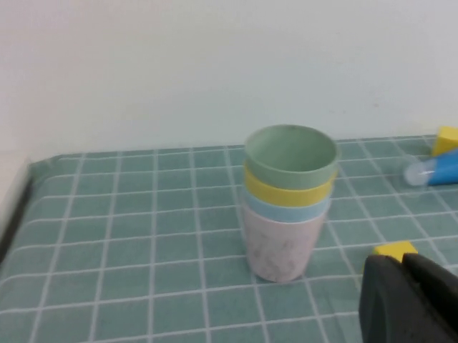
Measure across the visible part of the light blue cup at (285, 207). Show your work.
Physical size ≈ 6.7 cm
Endpoints: (246, 203), (324, 211)
Size in pixels = √((324 − 246)² + (211 − 203)²) = 78 px
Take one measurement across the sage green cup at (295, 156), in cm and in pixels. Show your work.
Physical size ≈ 7.6 cm
Endpoints: (246, 156), (338, 156)
Size in pixels = 338 − 246 = 92 px
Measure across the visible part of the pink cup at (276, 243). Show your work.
Physical size ≈ 6.2 cm
Endpoints: (246, 241), (313, 246)
Size in pixels = √((313 − 246)² + (246 − 241)²) = 67 px
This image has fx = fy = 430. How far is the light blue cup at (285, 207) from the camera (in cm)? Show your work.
Distance = focal length × physical size ÷ size in pixels = 430 × 6.7 ÷ 78 = 36.9 cm
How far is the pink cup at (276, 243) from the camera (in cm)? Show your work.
Distance = focal length × physical size ÷ size in pixels = 430 × 6.2 ÷ 67 = 39.8 cm
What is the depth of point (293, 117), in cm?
65.5
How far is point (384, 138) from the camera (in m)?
0.689
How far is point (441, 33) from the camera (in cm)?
60.8
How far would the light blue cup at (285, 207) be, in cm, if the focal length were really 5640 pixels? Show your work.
Distance = focal length × physical size ÷ size in pixels = 5640 × 6.7 ÷ 78 = 484.5 cm
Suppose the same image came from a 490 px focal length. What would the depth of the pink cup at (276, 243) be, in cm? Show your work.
Distance = focal length × physical size ÷ size in pixels = 490 × 6.2 ÷ 67 = 45.3 cm
